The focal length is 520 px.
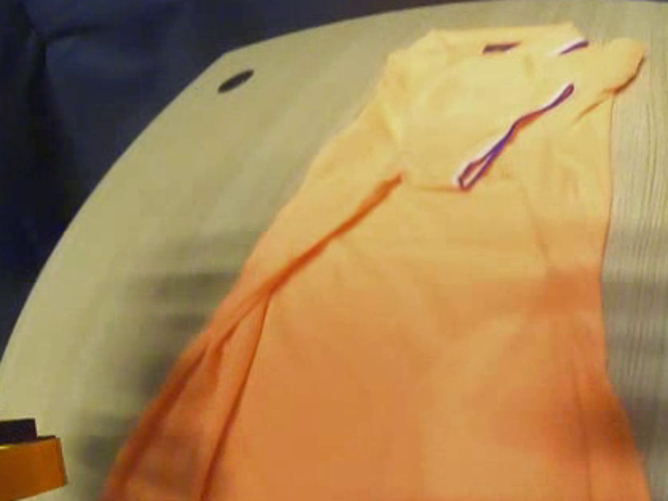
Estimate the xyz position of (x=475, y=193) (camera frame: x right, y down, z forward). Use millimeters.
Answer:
(87, -42, 316)

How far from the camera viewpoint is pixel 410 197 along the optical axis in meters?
0.337

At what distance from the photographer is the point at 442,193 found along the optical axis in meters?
0.328

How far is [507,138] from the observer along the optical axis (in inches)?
13.44

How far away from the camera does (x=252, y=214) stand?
1.375 feet

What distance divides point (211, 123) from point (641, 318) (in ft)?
1.853

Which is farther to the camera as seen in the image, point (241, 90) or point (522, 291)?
point (241, 90)

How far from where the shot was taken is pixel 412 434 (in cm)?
22.1

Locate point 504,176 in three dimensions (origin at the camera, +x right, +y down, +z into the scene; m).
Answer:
(0.106, -0.058, 0.318)

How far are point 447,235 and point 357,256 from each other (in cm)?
5.6

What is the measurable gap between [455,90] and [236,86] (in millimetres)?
375

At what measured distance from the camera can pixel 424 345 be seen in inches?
9.92

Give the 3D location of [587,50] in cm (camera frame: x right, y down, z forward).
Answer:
(20.3, -22.8, 40.5)

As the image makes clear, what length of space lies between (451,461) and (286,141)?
382mm

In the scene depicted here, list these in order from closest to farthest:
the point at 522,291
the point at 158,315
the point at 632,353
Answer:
1. the point at 632,353
2. the point at 522,291
3. the point at 158,315

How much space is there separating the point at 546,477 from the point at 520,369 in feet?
0.201

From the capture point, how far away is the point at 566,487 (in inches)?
6.77

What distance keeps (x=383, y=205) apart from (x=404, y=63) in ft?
0.831

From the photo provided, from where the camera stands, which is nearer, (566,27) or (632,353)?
(632,353)

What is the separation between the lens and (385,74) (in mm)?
510

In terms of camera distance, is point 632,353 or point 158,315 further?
point 158,315

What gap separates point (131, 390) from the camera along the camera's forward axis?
1.156ft

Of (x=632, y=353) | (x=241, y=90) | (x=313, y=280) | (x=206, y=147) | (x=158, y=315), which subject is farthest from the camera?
(x=241, y=90)
